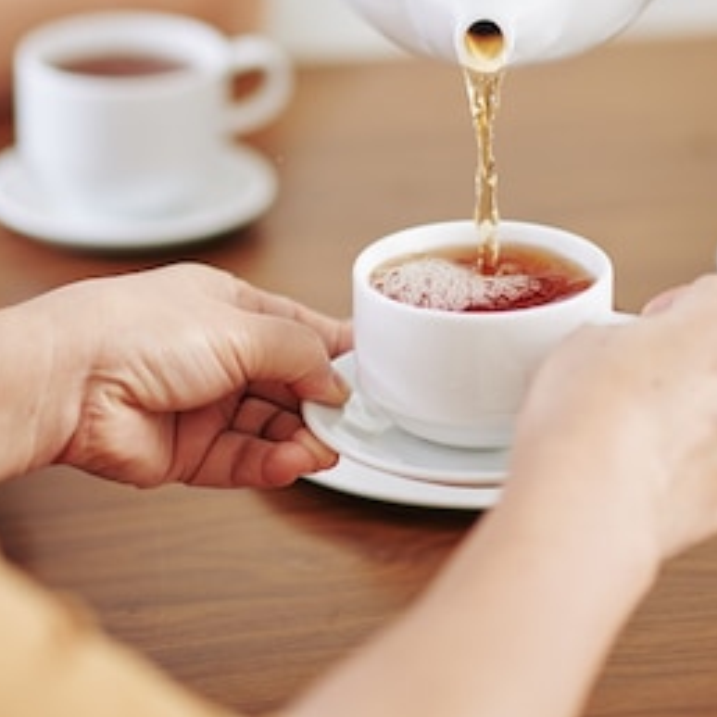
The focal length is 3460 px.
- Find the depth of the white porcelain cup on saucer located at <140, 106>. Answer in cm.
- 160.6 cm
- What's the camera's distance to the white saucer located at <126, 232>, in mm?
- 1593 mm
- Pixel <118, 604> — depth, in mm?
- 1273 mm
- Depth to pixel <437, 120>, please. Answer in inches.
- 68.0 in
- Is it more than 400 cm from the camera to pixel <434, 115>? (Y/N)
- N
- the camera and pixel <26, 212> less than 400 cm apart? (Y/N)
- Y
